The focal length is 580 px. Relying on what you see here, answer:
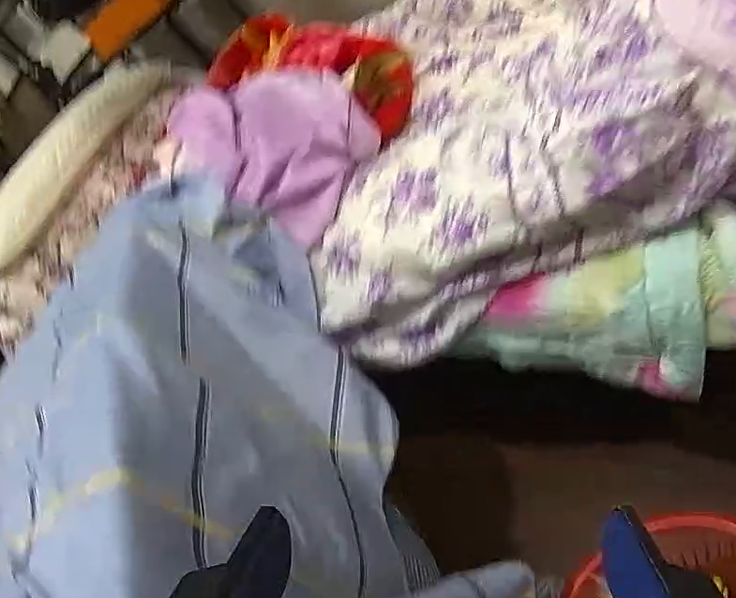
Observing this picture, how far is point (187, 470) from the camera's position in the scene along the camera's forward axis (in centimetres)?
31.6

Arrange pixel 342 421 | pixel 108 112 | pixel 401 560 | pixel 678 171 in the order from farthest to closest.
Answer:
pixel 108 112 > pixel 342 421 > pixel 401 560 > pixel 678 171

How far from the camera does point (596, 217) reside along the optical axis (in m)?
0.374

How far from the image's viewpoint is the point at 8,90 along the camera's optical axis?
2.450 meters

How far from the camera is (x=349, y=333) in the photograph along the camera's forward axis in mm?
552

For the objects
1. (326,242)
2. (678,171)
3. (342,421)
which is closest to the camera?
(678,171)

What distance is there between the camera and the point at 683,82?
289mm

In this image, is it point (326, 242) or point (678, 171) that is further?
point (326, 242)

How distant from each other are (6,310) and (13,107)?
208.0 cm

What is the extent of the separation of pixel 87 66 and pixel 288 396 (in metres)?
1.707

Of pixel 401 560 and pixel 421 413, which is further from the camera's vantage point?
pixel 421 413

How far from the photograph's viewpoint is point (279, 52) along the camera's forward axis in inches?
36.32

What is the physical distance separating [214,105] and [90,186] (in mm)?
656

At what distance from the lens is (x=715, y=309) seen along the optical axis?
13.56 inches

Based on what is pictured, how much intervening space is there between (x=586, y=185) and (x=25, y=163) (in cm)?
135.7

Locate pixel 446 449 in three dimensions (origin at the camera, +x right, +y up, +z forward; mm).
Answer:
(106, -205, 764)

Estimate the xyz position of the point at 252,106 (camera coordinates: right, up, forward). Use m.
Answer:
(-0.147, 0.240, 0.682)

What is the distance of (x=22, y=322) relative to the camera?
106.2 cm

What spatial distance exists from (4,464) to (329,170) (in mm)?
414

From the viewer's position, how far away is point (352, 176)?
0.597 metres

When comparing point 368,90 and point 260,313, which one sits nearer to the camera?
point 260,313

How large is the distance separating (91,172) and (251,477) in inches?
43.78

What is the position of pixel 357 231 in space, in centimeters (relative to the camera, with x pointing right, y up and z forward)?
(-1.0, 6.2, 53.7)
